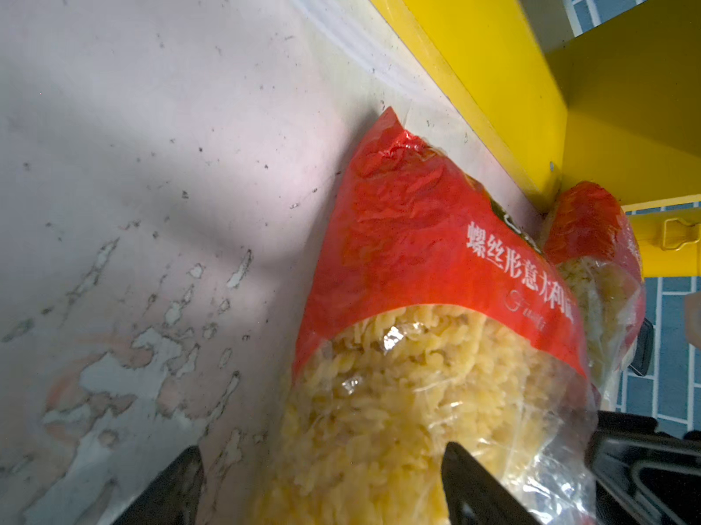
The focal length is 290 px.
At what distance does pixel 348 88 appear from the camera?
0.500 feet

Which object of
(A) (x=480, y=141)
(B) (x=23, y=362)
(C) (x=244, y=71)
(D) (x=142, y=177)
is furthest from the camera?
(A) (x=480, y=141)

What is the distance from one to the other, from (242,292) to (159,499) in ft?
0.21

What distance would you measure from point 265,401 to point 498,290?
0.333ft

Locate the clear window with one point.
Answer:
[365,432]

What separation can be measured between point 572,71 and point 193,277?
441mm

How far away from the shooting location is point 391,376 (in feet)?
0.32

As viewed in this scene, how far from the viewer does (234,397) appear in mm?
105

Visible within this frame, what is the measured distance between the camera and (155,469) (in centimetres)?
8.6

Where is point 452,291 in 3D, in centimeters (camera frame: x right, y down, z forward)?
(3.6, 1.1, 11.0)

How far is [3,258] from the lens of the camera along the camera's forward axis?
0.07 metres

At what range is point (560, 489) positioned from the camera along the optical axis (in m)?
0.14

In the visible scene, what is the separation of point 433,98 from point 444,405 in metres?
0.18

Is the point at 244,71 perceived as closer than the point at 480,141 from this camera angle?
Yes

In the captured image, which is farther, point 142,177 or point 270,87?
point 270,87

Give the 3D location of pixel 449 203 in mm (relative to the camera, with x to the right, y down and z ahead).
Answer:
(37, -21, 122)

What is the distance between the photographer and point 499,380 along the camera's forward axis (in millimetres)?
116

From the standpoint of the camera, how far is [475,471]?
7.7 cm
